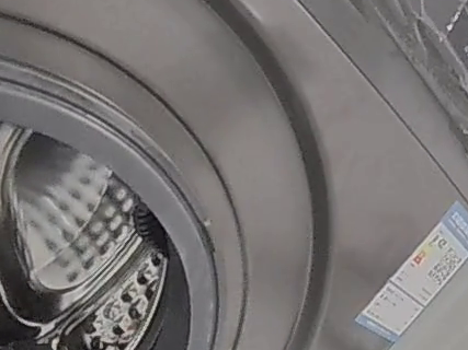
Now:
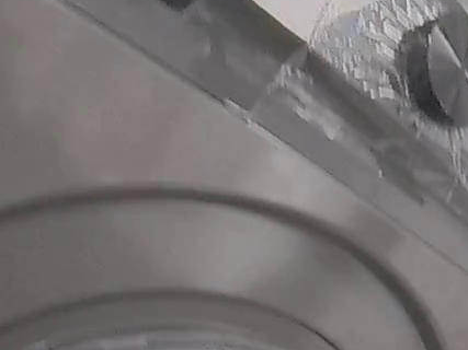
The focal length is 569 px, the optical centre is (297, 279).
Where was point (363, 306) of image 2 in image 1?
[231, 85]
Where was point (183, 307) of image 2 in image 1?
out of view
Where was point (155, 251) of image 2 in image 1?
out of view
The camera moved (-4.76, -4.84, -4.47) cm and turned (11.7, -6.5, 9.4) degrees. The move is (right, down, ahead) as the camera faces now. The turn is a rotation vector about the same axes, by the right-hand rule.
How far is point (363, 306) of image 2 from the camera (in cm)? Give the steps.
Same point in image 1: (231, 85)
Lens distortion: too large to triangulate
Depth ≈ 31.3 cm
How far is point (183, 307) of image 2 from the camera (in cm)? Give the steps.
Same point in image 1: out of view, so can't triangulate
Depth ≈ 26.1 cm
